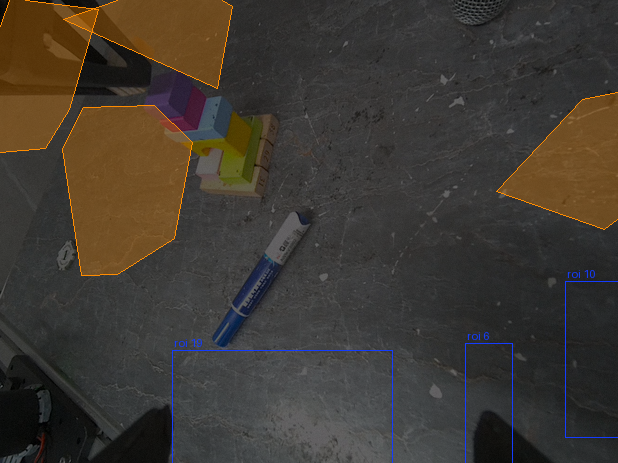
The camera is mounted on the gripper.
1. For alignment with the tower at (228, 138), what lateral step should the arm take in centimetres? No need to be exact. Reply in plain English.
The lateral move that lines the hand up with the tower at (228, 138) is 8 centimeters left.
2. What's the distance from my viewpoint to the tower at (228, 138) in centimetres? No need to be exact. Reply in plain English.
Relative to the camera, the tower at (228, 138) sits at a depth of 27 centimeters.
